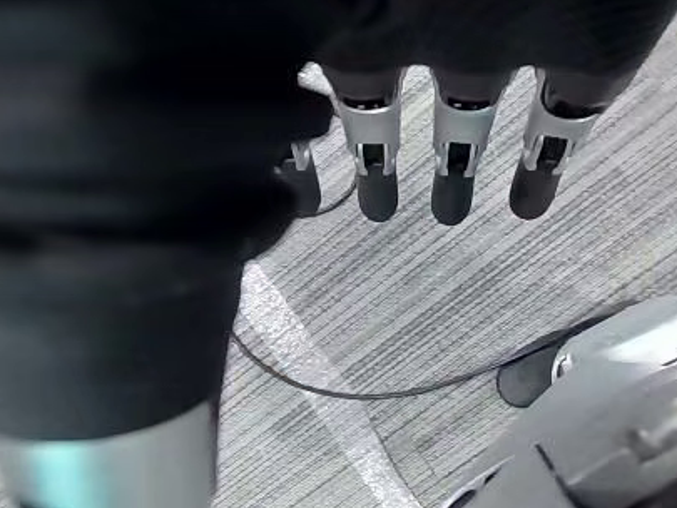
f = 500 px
**Question:** Give me the range from the camera to the surface at (161, 493). Use centimetres. Digits only.
**Answer:** 7.0

**Question:** Can you tell me whether the surface at (106, 485) or the surface at (647, 249) is closer to the camera?
**Answer:** surface at (106, 485)

**Question:** Does the surface at (305, 448) fall at a range of less than 40 cm from the camera?
**Answer:** no

